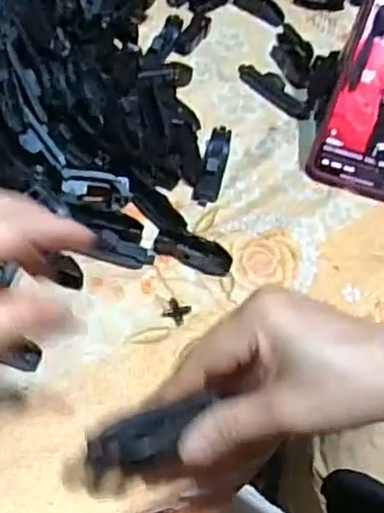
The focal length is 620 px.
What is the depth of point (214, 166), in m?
0.45
